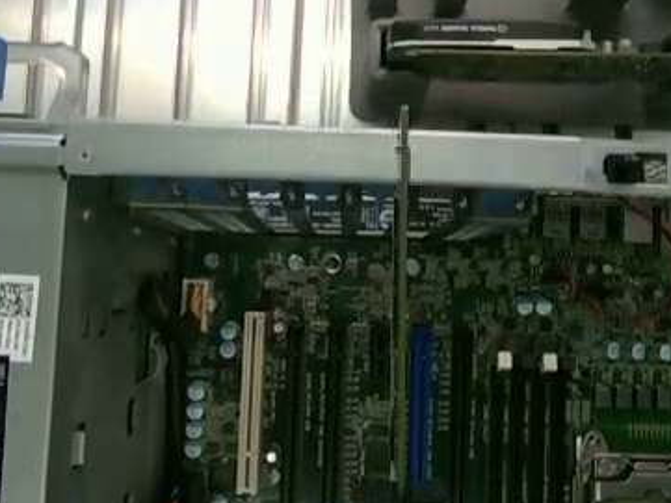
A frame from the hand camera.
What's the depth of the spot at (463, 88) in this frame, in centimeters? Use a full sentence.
The estimated depth of the spot at (463, 88) from the camera is 38.4 cm.
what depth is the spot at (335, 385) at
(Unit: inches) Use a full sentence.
The spot at (335, 385) has a depth from the camera of 14.0 in.
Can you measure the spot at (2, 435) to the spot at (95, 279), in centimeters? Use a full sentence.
The segment joining the spot at (2, 435) and the spot at (95, 279) has a length of 5.8 cm.
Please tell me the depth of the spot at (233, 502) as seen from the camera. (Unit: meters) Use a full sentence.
From the lens, the spot at (233, 502) is about 0.356 m away.
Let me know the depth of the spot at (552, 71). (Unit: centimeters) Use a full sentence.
Relative to the camera, the spot at (552, 71) sits at a depth of 33.8 cm.
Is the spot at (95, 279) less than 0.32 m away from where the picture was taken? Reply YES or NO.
YES.
